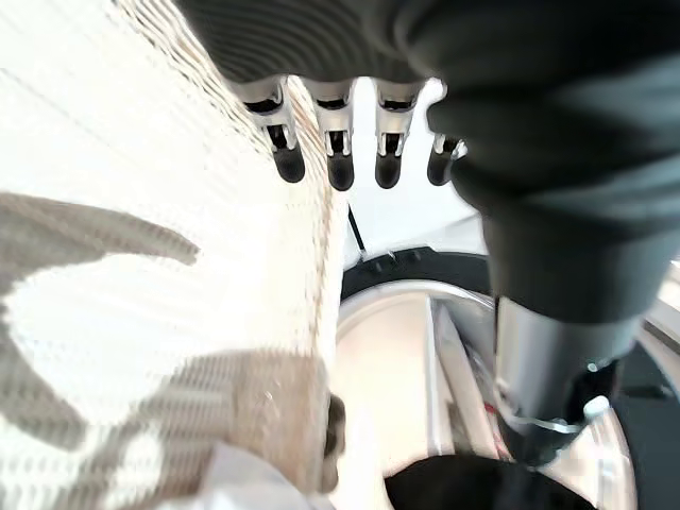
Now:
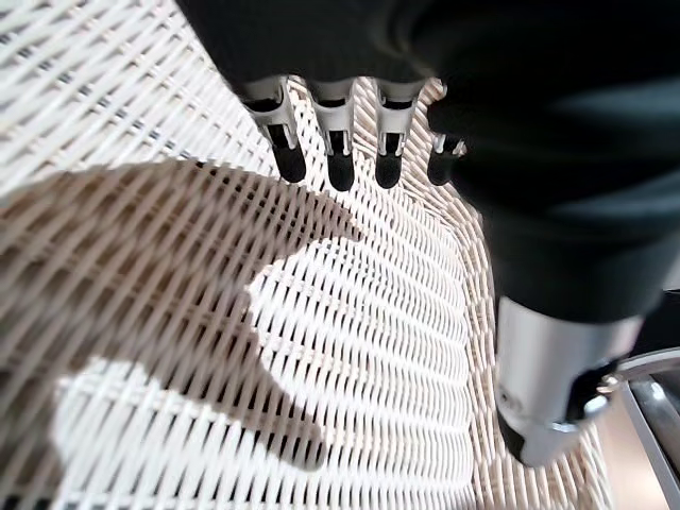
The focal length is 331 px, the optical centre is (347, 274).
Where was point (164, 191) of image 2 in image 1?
out of view
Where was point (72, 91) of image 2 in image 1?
out of view
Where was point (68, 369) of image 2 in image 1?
out of view
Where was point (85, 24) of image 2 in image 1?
out of view
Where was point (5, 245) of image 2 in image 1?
out of view
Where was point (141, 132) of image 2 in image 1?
out of view
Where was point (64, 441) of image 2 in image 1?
out of view
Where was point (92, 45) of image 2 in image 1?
out of view
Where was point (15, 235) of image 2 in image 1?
out of view
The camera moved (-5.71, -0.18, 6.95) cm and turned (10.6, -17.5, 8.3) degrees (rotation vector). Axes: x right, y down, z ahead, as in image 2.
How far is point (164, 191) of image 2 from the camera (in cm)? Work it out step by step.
Same point in image 1: out of view, so can't triangulate
Estimated depth ≈ 11.3 cm
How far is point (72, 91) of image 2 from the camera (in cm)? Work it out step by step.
Same point in image 1: out of view, so can't triangulate
Estimated depth ≈ 10.2 cm
